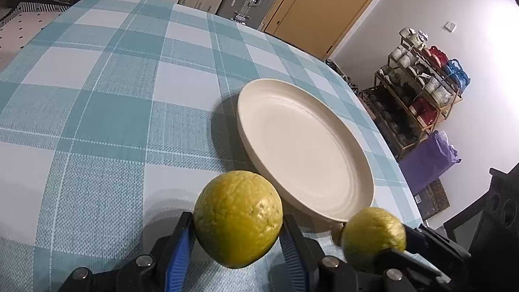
To end up at the cream plate at pixel (x=297, y=143), does the yellow-green fruit at pixel (x=238, y=209) have to move farther from the camera or closer to it?
farther
The gripper's maximum opening is 0.071 m. Is the yellow-green fruit at pixel (x=238, y=209) too wide to go between the fingers? Reply YES or NO.
NO
If the robot picked up the yellow-green fruit at pixel (x=238, y=209), which way would it have to carry it in the image to reach the cream plate at pixel (x=297, y=143), down or up?
up
